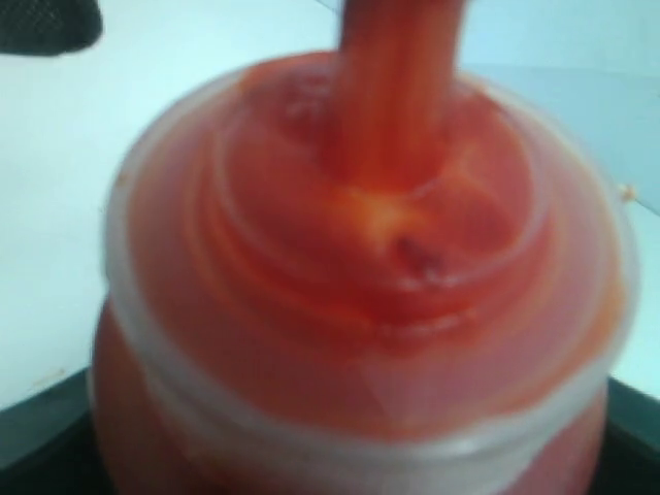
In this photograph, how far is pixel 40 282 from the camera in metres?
0.265

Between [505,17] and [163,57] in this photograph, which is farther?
[163,57]

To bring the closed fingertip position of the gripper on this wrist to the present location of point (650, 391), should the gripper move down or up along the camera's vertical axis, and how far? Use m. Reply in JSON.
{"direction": "down", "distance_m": 0.046}

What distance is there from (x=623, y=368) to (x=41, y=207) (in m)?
0.330

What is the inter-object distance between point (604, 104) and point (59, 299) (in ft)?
1.076

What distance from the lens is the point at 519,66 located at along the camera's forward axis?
1.139 feet

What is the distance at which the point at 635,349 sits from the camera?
26.5 centimetres

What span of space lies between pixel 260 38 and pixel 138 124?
0.555 feet

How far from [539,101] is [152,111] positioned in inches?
10.95

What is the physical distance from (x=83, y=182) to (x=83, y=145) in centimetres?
3.7

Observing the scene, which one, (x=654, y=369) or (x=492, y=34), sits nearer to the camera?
(x=654, y=369)

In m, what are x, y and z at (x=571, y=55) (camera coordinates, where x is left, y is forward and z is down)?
(-0.147, 0.310, -0.103)

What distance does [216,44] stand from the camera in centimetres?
46.8

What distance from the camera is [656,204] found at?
1.052 ft

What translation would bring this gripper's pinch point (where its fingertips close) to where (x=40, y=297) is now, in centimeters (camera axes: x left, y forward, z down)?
(14.7, 13.8, 0.2)

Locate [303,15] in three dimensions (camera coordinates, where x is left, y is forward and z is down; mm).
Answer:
(25, 516, -212)

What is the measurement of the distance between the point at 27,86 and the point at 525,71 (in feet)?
1.188

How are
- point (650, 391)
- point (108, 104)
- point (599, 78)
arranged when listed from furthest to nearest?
1. point (108, 104)
2. point (599, 78)
3. point (650, 391)

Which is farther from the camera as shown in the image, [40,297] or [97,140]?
[97,140]

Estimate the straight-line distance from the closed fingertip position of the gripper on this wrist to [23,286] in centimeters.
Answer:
21.2

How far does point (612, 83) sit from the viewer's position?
30.0cm

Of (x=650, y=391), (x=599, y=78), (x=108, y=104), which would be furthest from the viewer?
(x=108, y=104)

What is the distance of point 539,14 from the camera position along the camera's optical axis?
314 mm

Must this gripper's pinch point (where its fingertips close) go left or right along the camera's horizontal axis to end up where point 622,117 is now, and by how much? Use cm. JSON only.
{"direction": "right", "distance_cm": 17.5}

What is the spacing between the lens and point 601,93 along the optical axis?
12.18 inches

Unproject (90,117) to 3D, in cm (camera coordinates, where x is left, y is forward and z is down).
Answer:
(17.2, 36.9, -7.8)

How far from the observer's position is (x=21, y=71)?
399 mm
